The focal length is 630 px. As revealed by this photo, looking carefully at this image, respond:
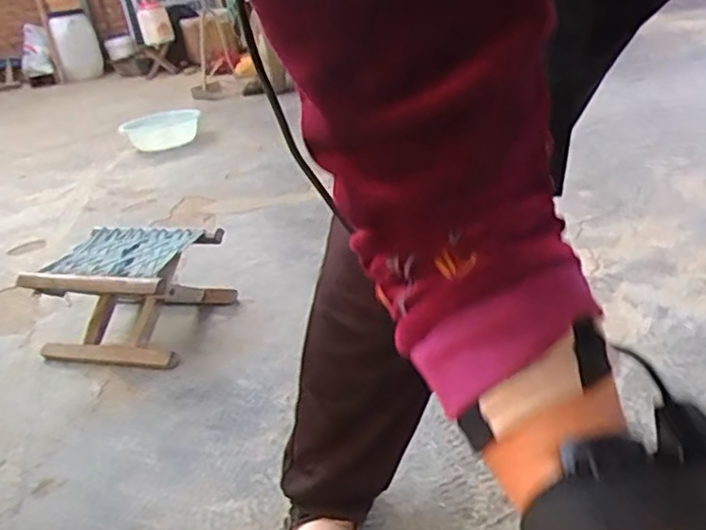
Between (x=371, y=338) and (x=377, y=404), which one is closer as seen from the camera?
(x=371, y=338)

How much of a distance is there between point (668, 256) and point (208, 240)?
0.910 metres

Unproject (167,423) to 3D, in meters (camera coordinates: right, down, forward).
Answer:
(-0.287, 0.244, 0.988)

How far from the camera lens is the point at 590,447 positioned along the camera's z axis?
0.215 meters

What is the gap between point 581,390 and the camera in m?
0.228

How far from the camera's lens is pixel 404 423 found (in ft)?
1.971

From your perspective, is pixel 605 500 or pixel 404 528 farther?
pixel 404 528

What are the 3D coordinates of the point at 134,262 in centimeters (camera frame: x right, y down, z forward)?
(-40.0, -0.5, 116.4)

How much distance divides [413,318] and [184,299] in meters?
1.100

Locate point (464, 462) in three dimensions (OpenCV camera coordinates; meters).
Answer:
(0.138, 0.243, 0.783)

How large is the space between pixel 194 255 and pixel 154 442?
2.026 feet

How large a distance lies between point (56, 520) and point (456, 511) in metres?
0.509

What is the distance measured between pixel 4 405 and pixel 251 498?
57.1cm

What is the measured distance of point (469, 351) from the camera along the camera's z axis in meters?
0.244

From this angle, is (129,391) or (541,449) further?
(129,391)

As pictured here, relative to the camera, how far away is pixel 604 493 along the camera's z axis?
20.4 cm

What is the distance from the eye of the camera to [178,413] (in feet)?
3.306

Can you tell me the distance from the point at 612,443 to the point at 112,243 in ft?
3.912

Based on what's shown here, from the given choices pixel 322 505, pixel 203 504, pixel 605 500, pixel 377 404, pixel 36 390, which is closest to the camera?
pixel 605 500

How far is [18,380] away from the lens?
1.195m

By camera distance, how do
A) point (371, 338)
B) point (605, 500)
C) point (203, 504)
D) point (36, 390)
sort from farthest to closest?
point (36, 390), point (203, 504), point (371, 338), point (605, 500)

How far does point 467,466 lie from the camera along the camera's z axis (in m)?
0.778

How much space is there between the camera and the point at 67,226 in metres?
2.154
